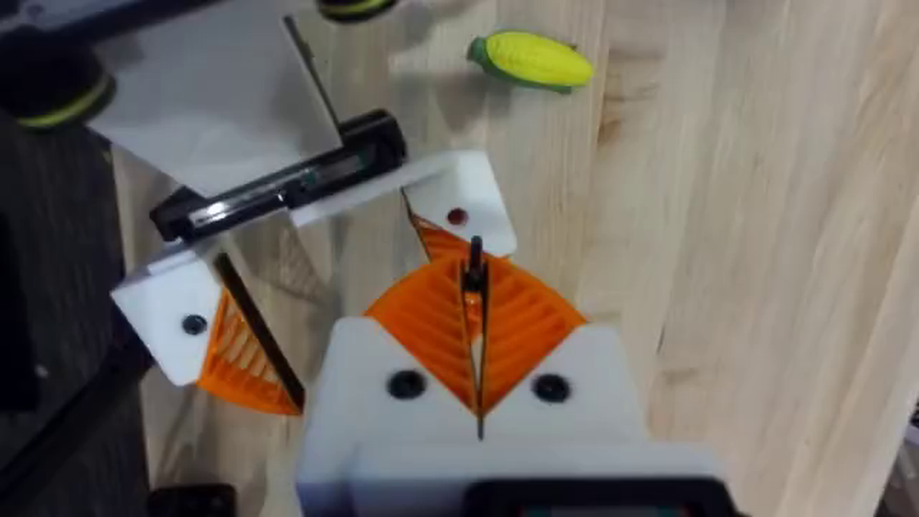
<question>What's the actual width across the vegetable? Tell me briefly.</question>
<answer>Probably around 3.5 centimeters.</answer>
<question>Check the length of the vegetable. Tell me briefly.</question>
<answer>Roughly 9.2 centimeters at its longest.</answer>
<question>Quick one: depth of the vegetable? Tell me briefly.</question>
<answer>Roughly 36.2 centimeters from the viewpoint.</answer>
